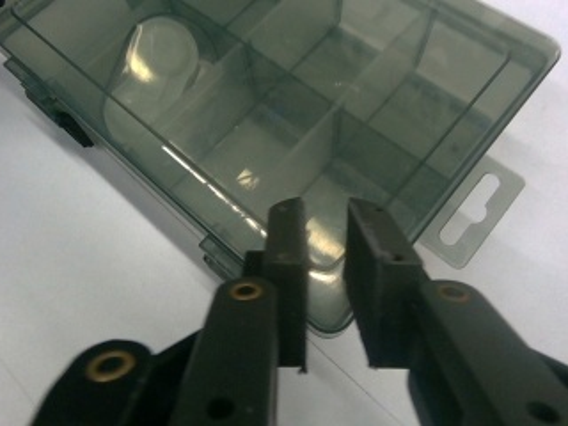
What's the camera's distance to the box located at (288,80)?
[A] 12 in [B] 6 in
B
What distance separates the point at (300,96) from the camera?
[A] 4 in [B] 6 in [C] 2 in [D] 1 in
B
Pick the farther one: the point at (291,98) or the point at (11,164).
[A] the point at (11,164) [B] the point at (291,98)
A
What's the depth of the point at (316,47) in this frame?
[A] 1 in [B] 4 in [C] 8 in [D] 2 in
C
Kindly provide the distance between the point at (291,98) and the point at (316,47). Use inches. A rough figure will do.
2 in
